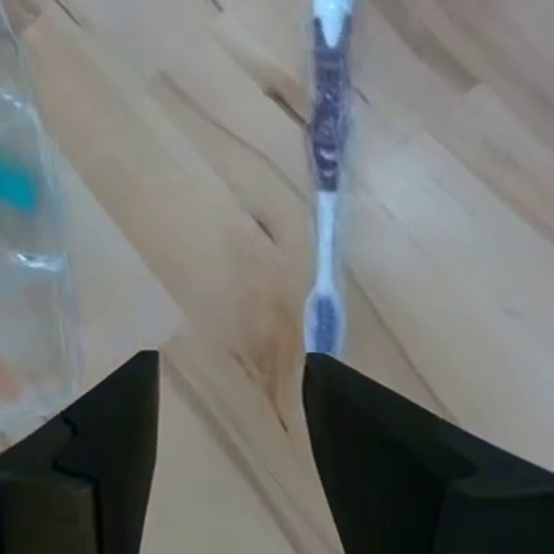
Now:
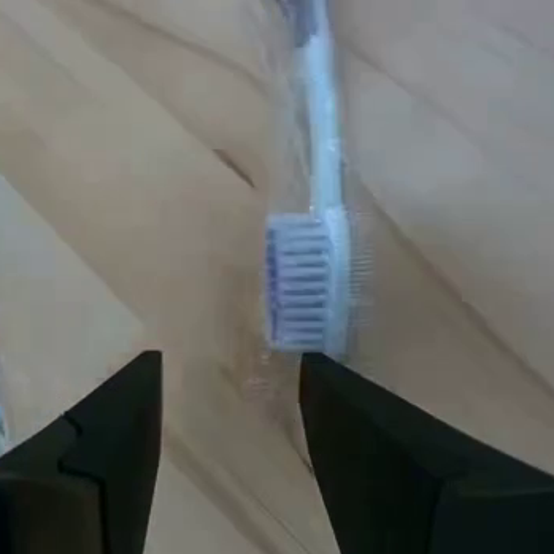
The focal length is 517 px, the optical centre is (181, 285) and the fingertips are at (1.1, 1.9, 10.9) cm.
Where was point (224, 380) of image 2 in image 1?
[237, 362]
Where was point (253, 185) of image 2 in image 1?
[274, 242]
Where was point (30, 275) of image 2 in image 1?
[112, 273]
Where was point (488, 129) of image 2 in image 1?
[425, 241]
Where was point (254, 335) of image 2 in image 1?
[262, 337]
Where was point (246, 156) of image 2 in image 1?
[274, 224]
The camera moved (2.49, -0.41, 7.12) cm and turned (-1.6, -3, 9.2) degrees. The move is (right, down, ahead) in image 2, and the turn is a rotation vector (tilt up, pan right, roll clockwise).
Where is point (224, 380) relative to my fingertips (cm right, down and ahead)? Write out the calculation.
In image 1: (237, 362)
Lens distortion: small
Without the rotation = (237, 362) rotated by (1.6, 3, -9.2) degrees = (275, 336)
Shift in x = 275 - 224 = 51 px
Pixels from centre = 275 - 181 = 94 px
Depth = (focal length * move right - pixels from centre * move ahead) / shift = (517 * 2.49 - 94 * 7.12) / 51 = (1287.33 - 669.28) / 51 = 618.05 / 51 = 12.1 cm
Right of the camera = (x - centre x) * depth / focal length = (224 - 181) * 12.1 / 517 = 1.0 cm
Down from the camera = (y - centre y) * depth / focal length = (380 - 285) * 12.1 / 517 = 2.2 cm
Offset = (right, down, depth) - fingertips = (1.0, 2.2, 12.1) - (1.1, 1.9, 10.9) = (-0.1, 0.3, 1.2) cm
Between the fingers? maybe
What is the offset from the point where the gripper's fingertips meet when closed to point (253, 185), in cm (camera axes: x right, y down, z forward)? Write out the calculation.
In image 1: (274, 242)
Lens distortion: small
Without the rotation = (274, 242) rotated by (1.6, 3, -9.2) degrees = (293, 210)
Shift in x = 293 - 253 = 40 px
Pixels from centre = 293 - 181 = 112 px
Depth = (focal length * move right - pixels from centre * move ahead) / shift = (517 * 2.49 - 112 * 7.12) / 40 = (1287.33 - 797.44) / 40 = 489.89 / 40 = 12.2 cm
Right of the camera = (x - centre x) * depth / focal length = (253 - 181) * 12.2 / 517 = 1.7 cm
Down from the camera = (y - centre y) * depth / focal length = (185 - 285) * 12.2 / 517 = -2.4 cm
Offset = (right, down, depth) - fingertips = (1.7, -2.4, 12.2) - (1.1, 1.9, 10.9) = (0.6, -4.3, 1.3) cm
Between the fingers? no
